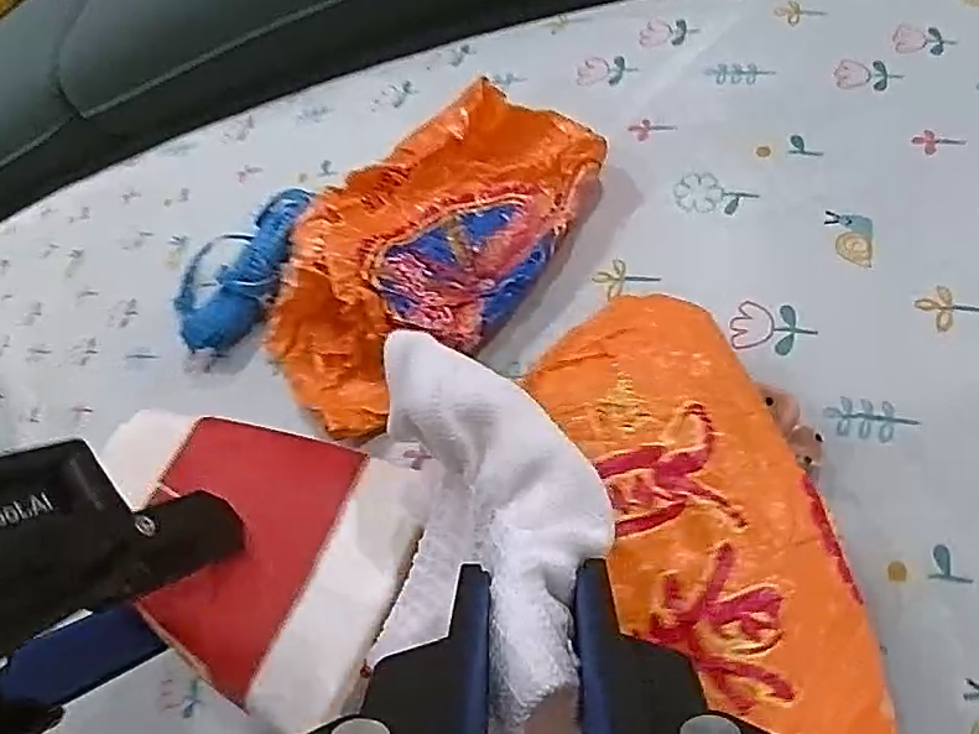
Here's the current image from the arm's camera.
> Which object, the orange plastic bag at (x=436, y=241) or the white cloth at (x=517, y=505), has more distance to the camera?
orange plastic bag
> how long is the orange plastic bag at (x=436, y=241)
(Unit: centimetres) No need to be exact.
13
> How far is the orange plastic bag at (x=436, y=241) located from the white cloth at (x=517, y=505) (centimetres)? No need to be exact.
14
